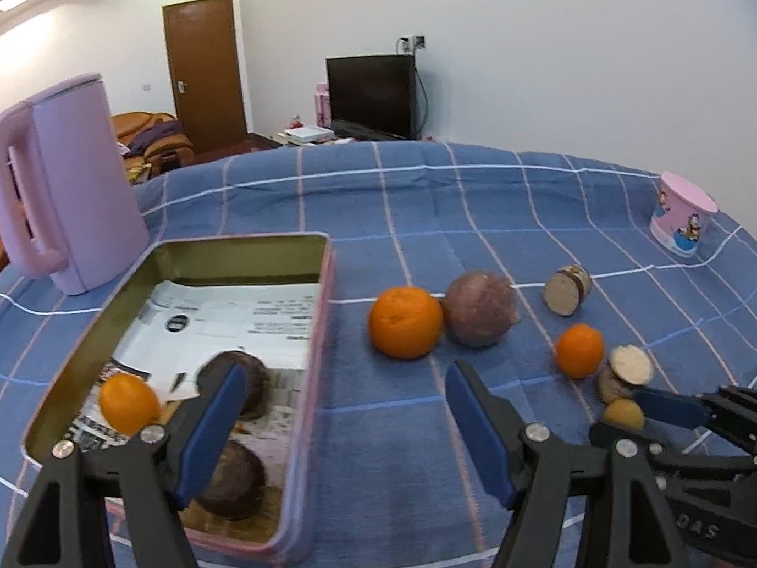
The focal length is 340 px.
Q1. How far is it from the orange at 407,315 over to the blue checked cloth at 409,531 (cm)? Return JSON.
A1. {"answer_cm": 11.5}

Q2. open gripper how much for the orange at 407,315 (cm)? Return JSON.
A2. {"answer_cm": 4.3}

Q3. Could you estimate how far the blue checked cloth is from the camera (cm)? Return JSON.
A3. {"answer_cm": 11.5}

